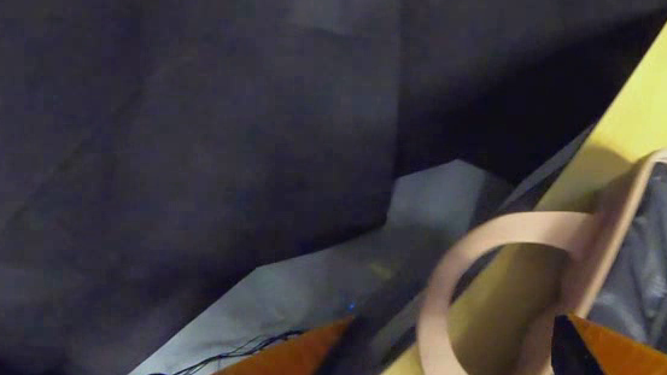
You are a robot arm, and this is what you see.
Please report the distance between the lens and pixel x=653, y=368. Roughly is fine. 8 cm.
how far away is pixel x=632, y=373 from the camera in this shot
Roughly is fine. 8 cm.
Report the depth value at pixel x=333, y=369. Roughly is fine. 12 cm.
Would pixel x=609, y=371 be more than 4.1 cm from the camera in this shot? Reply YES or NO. YES.
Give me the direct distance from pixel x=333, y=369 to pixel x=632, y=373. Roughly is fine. 9 cm.
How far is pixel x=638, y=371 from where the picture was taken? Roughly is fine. 8 cm.
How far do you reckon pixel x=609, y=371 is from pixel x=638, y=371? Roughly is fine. 1 cm.
